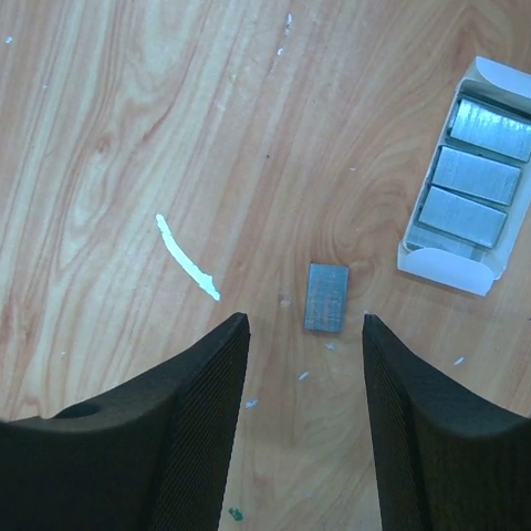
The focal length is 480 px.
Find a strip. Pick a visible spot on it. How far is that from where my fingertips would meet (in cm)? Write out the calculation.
Where the fingertips would meet: at (303, 325), depth ≈ 14.9 cm
Strip: at (205, 281), depth ≈ 16.0 cm
Forward = object depth - fingertip depth = 16.0 - 14.9 = 1.1 cm
Right of the fingertips ≈ -3.4 cm
Down from the fingertips ≈ -1.3 cm
Straight-line distance = sqrt(forward^2 + right^2 + down^2) = sqrt(1.1^2 + (-3.4)^2 + (-1.3)^2) = 3.8 cm
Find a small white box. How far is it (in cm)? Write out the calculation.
Position in the image: (446, 257)
Opposite edges: (442, 284), (520, 72)
Apparent span = sqrt((520 - 442)^2 + (284 - 72)^2) = 226 px
True span ≈ 6.5 cm
Depth = focal length * true span / apparent span = 480 * 6.5 / 226 = 13.8 cm
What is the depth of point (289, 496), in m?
0.173
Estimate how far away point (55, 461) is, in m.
0.046
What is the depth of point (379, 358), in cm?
10.6
